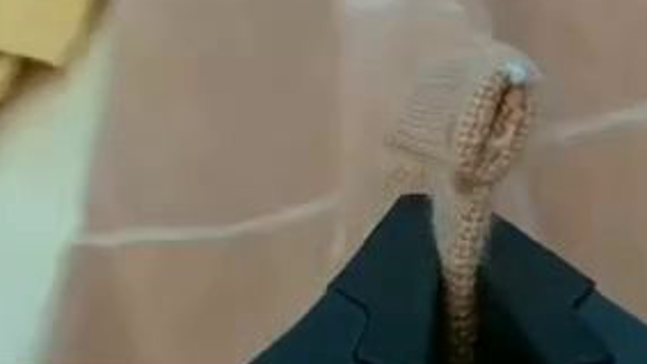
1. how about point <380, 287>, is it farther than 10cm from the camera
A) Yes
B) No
B
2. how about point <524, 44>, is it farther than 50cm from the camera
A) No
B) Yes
A
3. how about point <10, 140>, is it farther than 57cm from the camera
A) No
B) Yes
A
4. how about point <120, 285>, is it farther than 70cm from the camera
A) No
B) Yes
A
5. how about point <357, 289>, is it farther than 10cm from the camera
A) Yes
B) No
B
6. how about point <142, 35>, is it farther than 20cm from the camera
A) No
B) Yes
B
